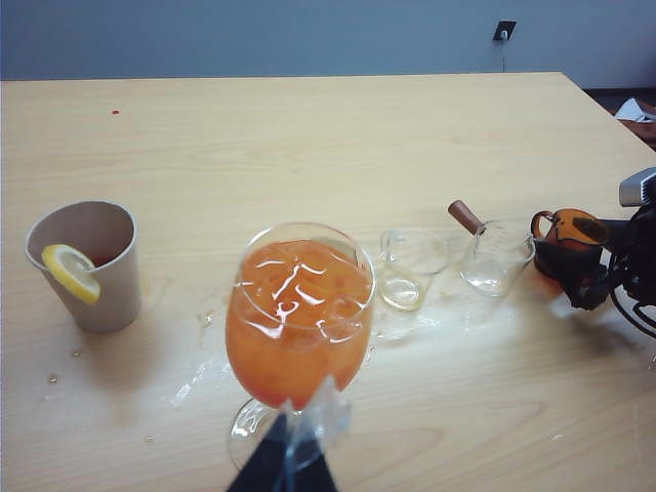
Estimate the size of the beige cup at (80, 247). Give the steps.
True span ≈ 10.5 cm
Edge pixels: (78, 202), (85, 329)
Span in pixels = √((85 − 78)² + (329 − 202)²) = 127 px
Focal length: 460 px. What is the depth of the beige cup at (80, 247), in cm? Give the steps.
Depth = focal length × true span / span in pixels = 460 × 10.5 / 127 = 38.0 cm
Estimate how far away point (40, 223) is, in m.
0.35
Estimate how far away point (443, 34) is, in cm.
204.9
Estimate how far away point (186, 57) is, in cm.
172.4
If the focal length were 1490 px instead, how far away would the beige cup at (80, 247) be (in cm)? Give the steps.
Depth = focal length × true span / span in pixels = 1490 × 10.5 / 127 = 123.2 cm
